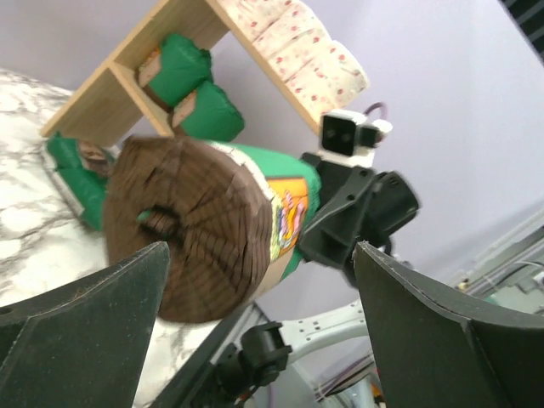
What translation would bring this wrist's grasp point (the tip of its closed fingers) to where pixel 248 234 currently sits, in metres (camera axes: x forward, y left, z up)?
(0.016, 0.006, 0.006)

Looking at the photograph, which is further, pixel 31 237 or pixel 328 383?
pixel 328 383

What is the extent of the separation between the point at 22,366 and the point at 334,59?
0.601 m

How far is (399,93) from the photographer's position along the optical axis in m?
0.846

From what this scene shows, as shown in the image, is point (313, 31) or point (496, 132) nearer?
point (313, 31)

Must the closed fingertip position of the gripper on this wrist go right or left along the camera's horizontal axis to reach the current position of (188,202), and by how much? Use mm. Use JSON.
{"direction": "left", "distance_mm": 39}

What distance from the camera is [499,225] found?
857mm

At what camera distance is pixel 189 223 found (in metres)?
0.176

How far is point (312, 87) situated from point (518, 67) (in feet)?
1.928

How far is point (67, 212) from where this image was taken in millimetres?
580

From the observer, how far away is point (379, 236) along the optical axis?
0.394 metres

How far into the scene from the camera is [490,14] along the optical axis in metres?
0.792

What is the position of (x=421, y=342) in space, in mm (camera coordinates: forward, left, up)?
(84, -37, -34)

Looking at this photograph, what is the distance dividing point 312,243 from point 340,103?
412 mm

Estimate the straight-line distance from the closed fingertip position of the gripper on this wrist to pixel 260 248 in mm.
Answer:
27

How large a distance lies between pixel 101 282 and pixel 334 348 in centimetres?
89.1

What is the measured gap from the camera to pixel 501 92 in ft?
2.674

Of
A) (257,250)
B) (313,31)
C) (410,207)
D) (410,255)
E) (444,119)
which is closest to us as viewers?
(257,250)

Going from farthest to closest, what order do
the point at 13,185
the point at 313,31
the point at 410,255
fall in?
the point at 410,255 → the point at 313,31 → the point at 13,185

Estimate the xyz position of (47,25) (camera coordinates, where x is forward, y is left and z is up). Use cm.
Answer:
(68.9, 47.5, 38.3)

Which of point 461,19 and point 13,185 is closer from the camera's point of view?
point 13,185

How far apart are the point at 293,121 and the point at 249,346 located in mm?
554

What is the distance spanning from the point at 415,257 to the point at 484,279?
0.174m

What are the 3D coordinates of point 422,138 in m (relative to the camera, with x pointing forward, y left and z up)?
(0.854, -0.383, 0.181)

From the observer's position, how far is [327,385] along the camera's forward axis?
885mm

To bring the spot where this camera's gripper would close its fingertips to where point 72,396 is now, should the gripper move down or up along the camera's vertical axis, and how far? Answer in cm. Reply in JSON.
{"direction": "down", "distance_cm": 2.7}

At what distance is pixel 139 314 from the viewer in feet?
0.387
